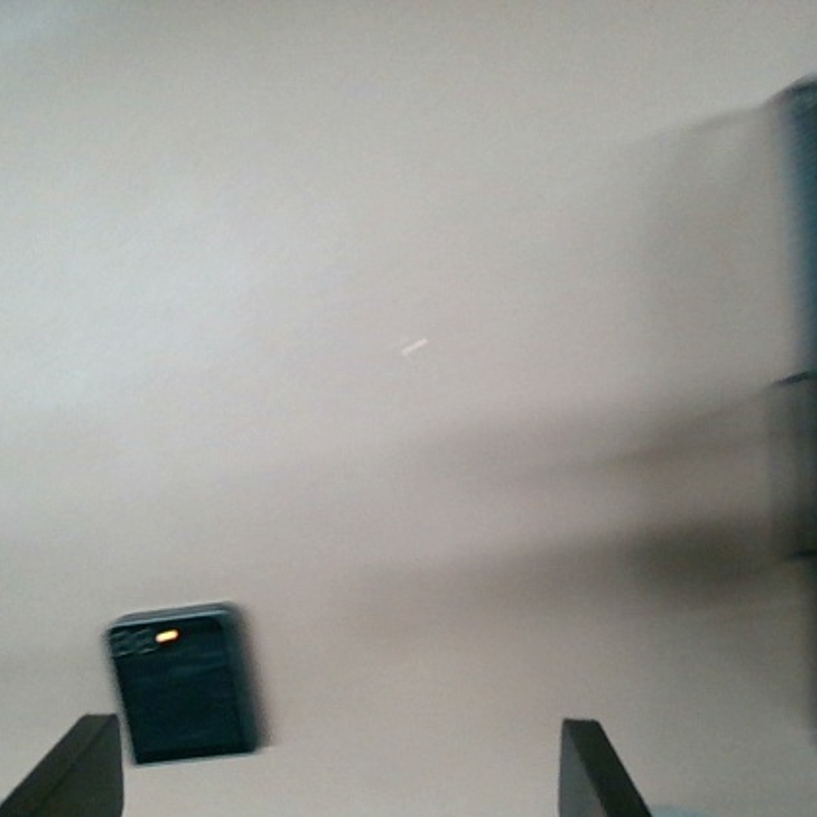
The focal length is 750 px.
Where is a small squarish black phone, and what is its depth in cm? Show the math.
Location: (184, 686)
Edge pixels: (119, 693), (253, 675)
Apparent span = √((253 - 119)² + (693 - 675)²) = 135 px
True span ≈ 7.6 cm
Distance from the camera = focal length · true span / apparent span = 750 · 7.6 / 135 = 42.2 cm
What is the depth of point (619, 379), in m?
0.37
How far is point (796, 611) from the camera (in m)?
0.38
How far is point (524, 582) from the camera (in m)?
0.39
